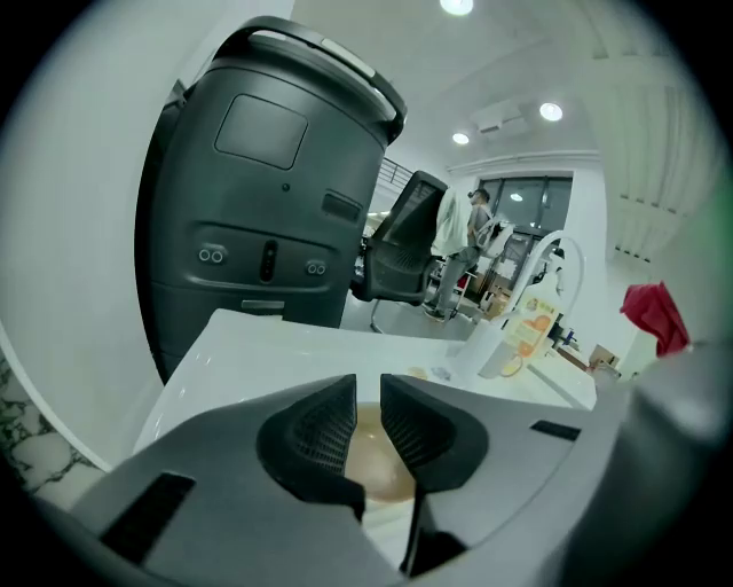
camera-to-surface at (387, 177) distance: 485.9 centimeters.
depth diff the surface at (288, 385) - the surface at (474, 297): -441.9 centimeters.
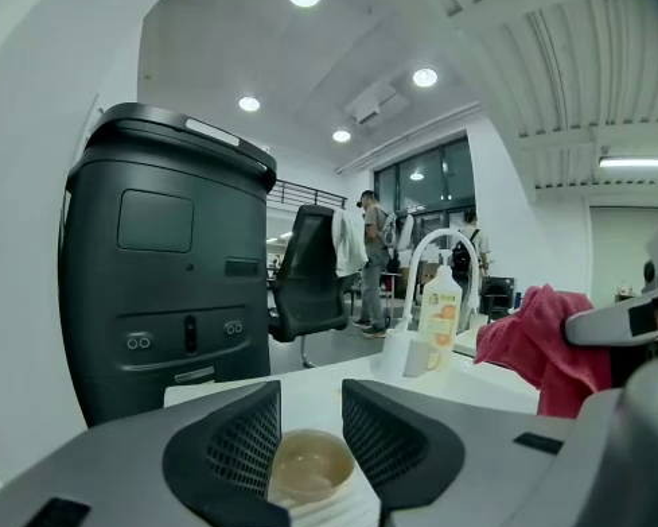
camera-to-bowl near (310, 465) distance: 18.5 centimeters.
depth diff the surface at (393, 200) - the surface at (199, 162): 592.6 centimeters.
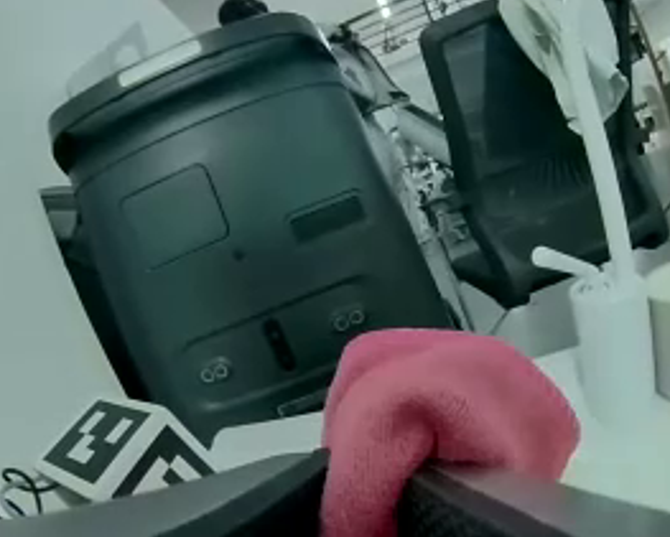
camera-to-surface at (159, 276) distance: 58.6 centimeters.
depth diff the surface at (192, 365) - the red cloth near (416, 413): 51.3 centimeters.
